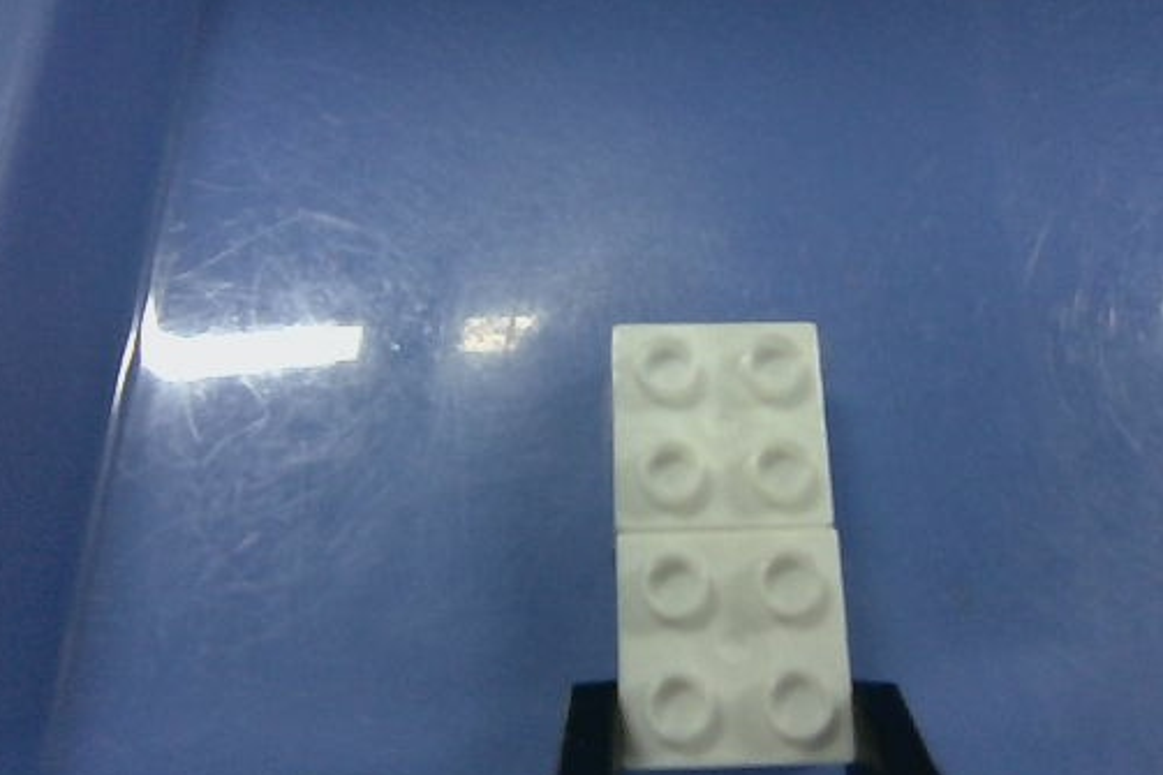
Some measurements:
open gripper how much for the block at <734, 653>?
It's about 31 millimeters across.
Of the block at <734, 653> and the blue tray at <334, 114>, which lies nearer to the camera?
Looks like the block.
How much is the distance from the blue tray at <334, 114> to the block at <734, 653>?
The distance is about 120 millimeters.
